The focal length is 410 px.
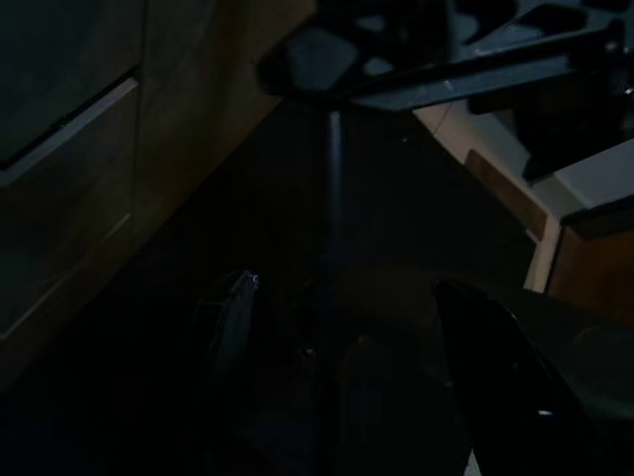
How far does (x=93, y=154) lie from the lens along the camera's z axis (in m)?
0.258

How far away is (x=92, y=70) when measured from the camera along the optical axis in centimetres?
19.2

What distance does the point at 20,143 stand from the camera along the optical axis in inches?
7.22

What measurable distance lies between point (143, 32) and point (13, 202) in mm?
115

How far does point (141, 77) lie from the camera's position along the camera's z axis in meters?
0.242

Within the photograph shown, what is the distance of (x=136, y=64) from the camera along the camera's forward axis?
225 millimetres

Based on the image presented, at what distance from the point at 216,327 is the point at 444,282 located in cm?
6.5

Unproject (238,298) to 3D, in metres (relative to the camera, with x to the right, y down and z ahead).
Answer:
(-0.019, 0.015, 0.094)

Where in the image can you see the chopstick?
[332, 247]

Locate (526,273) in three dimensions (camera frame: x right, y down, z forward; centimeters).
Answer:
(58.6, 10.7, 113.3)

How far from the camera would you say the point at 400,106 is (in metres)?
0.094

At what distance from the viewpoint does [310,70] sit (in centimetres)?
8.8

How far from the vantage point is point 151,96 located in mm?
275

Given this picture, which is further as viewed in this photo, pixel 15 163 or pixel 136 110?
pixel 136 110

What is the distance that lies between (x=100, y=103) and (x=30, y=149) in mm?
45

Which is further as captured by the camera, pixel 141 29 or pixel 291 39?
pixel 141 29

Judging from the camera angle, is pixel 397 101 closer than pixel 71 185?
Yes

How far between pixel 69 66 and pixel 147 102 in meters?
0.103
